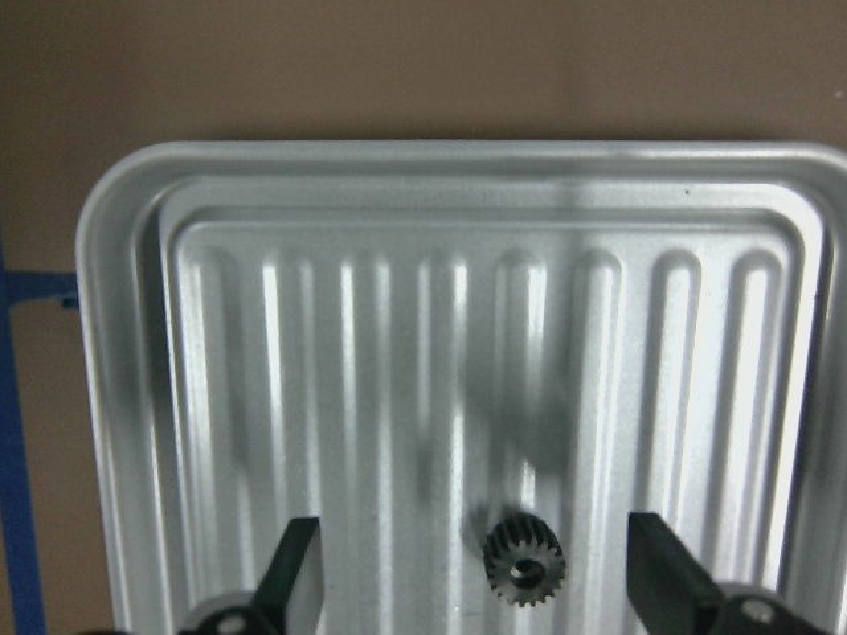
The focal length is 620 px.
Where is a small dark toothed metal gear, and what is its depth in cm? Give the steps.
Pixel: (522, 552)
Edge pixels: (487, 572), (560, 548)
Size in pixels = √((560 - 487)² + (572 - 548)²) = 77 px
True size ≈ 2.0 cm
Distance from the camera = focal length · true size / size in pixels = 620 · 2.0 / 77 = 16.1 cm
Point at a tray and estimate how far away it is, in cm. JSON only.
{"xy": [401, 340], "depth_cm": 16.5}
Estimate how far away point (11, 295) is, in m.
0.17
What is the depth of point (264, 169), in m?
0.16
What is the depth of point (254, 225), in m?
0.16
